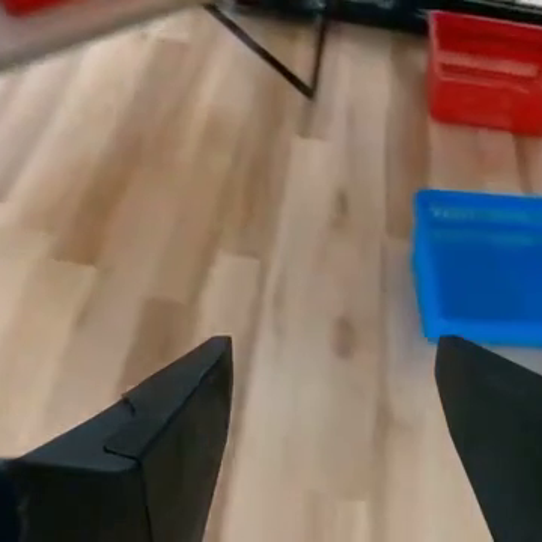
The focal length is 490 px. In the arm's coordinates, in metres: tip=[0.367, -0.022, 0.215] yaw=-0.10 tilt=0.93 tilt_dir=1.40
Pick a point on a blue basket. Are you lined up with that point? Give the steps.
Blue basket: pixel (521, 271)
Going straight down, the gripper lands at: (279, 507)
Error right in the picture: about 0.199 m
Error up in the picture: about 0.184 m
Picture right, in the arm's axes = (cos(yaw), sin(yaw)) = (cos(-0.10), sin(-0.10)) = (0.995, -0.100)
Picture up, in the arm's axes = (-sin(yaw), cos(yaw)) = (0.100, 0.995)
Move = error right * picture right + error up * picture up = 0.199 * (0.995, -0.100) + 0.184 * (0.100, 0.995) = (0.216, 0.163) m
Goal = tip + move = (0.367, -0.022) + (0.216, 0.163) = (0.583, 0.141) m
Distance to move = sqrt(0.216^2 + 0.163^2) = 0.271 m
Lined up (within 0.02 m)? 0.271 >= 0.02, so no
